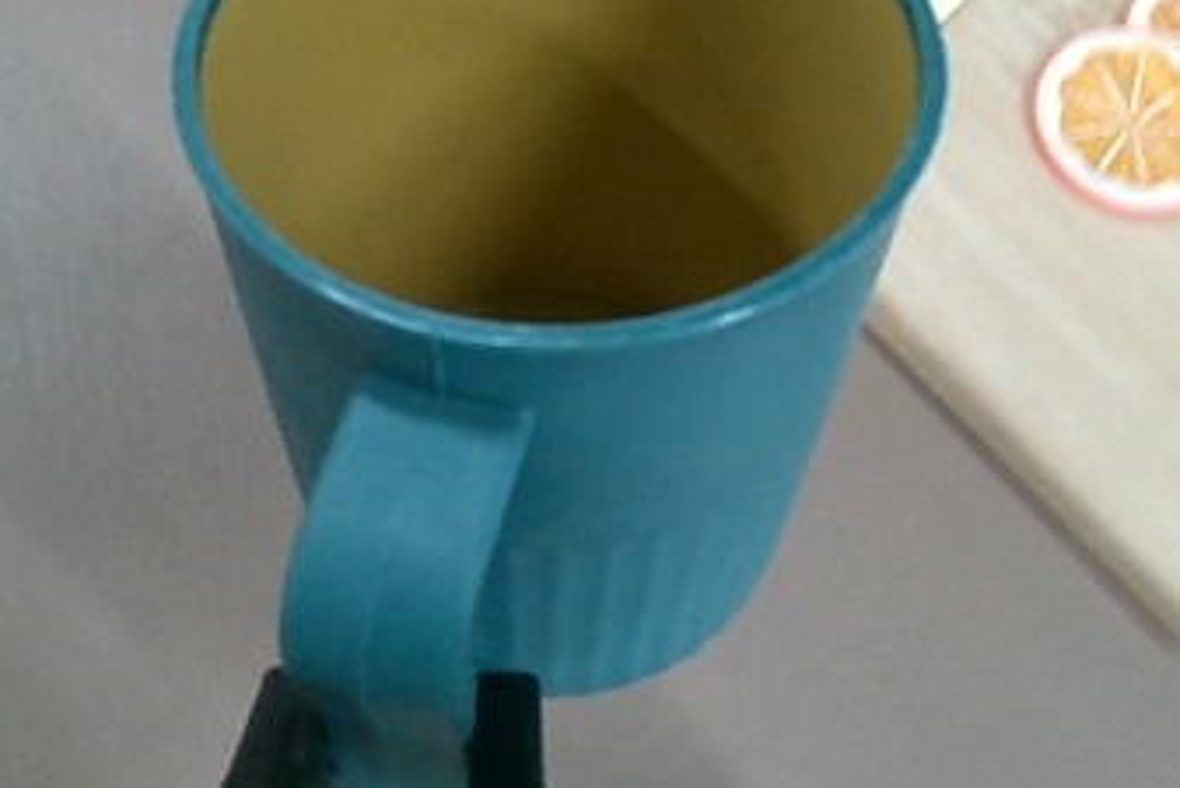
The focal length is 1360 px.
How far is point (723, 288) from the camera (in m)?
0.21
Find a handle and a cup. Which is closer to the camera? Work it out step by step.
Handle: pixel (414, 485), depth ≈ 12.6 cm
Cup: pixel (561, 99), depth ≈ 19.8 cm
Compare the depths: 12.6 < 19.8
Answer: handle
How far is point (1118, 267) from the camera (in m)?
0.37
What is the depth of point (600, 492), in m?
0.14
